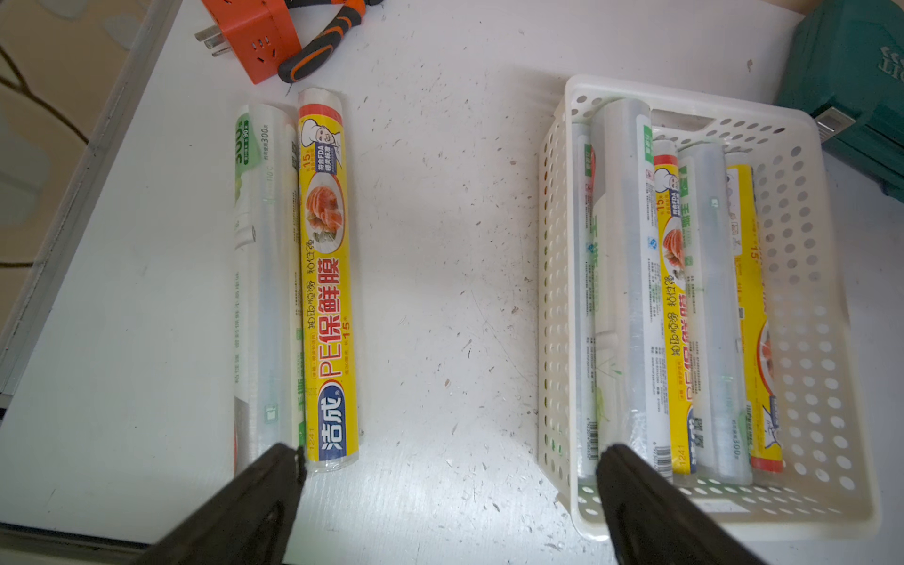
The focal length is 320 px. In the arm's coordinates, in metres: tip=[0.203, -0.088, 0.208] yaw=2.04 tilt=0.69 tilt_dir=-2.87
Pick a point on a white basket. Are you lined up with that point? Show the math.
White basket: at (824, 503)
Going straight down, the gripper lands at: (415, 387)
Error right in the image ≈ 0.332 m
Error up in the image ≈ -0.086 m
Image right, in the arm's axes = (cos(yaw), sin(yaw)) = (cos(2.04), sin(2.04)) = (-0.452, 0.892)
Image up, in the arm's axes = (-sin(yaw), cos(yaw)) = (-0.892, -0.452)
Move = error right × image right + error up × image up = 0.332 × (-0.452, 0.892) + (-0.086) × (-0.892, -0.452) = (-0.073, 0.335) m
New position = tip + move = (0.203, -0.088) + (-0.073, 0.335) = (0.130, 0.247) m
Distance to move = √((-0.073)² + 0.335²) = 0.343 m
Lined up (within 0.02 m)? 0.343 ≥ 0.02, so no
